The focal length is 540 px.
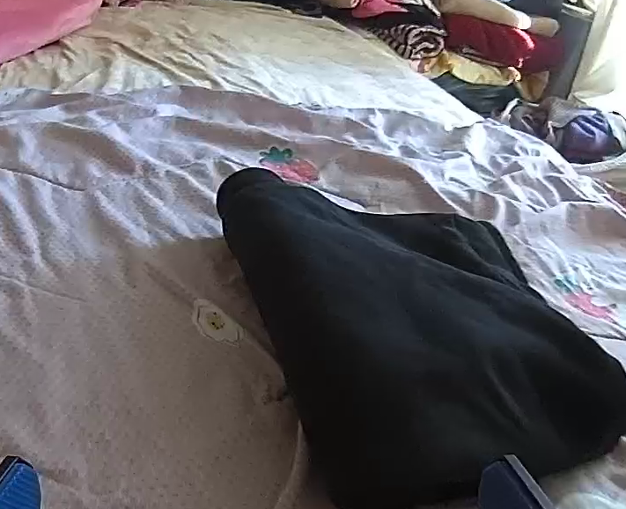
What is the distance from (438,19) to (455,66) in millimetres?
167

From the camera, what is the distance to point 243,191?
0.349 meters

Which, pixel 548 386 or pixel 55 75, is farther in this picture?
pixel 55 75

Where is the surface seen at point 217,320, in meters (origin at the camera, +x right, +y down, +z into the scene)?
(-0.055, 0.038, 0.311)

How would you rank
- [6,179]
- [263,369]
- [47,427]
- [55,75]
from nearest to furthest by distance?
[47,427] → [263,369] → [6,179] → [55,75]

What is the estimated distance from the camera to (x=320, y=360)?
23.8cm

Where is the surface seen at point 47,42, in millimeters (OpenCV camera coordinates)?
(-472, -404, 859)

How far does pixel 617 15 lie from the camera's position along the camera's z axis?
1.579m

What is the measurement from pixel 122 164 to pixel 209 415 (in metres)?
0.258

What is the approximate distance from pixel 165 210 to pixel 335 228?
150 mm

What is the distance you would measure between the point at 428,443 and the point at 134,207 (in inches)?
11.25

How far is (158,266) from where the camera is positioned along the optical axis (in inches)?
13.35

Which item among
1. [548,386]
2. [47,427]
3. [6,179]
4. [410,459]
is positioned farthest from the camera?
[6,179]

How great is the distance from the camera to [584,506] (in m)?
0.240

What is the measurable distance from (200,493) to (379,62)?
1.094m

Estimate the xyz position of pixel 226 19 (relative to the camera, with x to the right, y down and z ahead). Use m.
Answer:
(-0.207, -0.609, 1.296)

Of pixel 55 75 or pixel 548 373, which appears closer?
pixel 548 373

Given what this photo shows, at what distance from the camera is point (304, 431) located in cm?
24.0

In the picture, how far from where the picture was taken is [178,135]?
509 mm

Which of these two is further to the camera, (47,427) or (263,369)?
(263,369)

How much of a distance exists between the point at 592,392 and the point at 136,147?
0.403m

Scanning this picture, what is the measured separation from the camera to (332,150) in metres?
0.543

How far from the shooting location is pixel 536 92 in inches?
72.44
